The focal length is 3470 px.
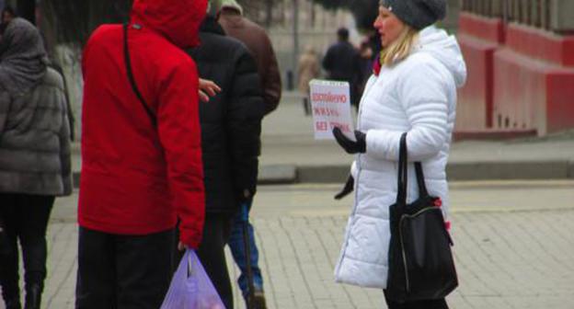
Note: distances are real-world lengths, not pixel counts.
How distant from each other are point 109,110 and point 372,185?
1122 millimetres

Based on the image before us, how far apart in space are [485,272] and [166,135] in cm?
861

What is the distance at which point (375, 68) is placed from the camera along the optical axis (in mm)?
12742

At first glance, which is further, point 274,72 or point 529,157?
point 529,157

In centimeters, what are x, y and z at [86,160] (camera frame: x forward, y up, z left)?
(1212, -2, 70)

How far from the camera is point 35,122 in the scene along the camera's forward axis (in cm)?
1700

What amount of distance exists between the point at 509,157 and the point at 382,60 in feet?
71.0

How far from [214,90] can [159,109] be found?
63.8 inches

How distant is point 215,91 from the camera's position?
529 inches

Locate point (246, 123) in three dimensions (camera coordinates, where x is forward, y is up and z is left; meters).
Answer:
(13.89, 0.12, 0.16)

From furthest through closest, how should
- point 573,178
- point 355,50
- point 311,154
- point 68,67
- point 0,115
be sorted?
point 355,50 > point 68,67 > point 311,154 > point 573,178 > point 0,115

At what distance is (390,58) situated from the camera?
12.4 metres

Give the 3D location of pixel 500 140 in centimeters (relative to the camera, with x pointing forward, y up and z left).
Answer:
(4153, 17, -256)

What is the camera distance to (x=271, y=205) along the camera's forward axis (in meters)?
28.8

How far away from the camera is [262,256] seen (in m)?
21.5

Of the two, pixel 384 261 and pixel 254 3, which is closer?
pixel 384 261

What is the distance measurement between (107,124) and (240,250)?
510 centimetres

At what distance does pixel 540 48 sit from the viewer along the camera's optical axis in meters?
46.2

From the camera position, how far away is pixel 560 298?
18.2 meters

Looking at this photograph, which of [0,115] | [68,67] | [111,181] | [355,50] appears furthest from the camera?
[355,50]

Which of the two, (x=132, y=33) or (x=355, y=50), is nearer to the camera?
(x=132, y=33)

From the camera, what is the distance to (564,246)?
21.9 m

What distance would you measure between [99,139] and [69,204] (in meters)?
16.5
